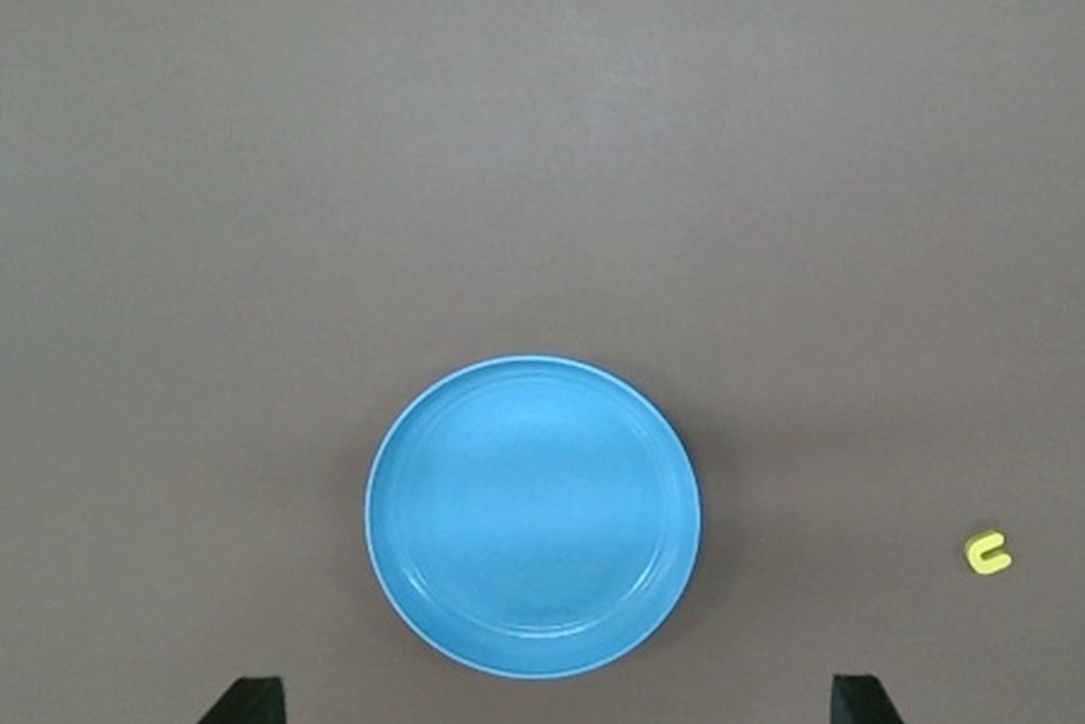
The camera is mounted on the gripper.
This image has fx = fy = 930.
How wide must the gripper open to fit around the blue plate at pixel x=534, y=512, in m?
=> roughly 0.197 metres
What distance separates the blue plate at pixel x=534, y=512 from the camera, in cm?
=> roughly 56.5 centimetres
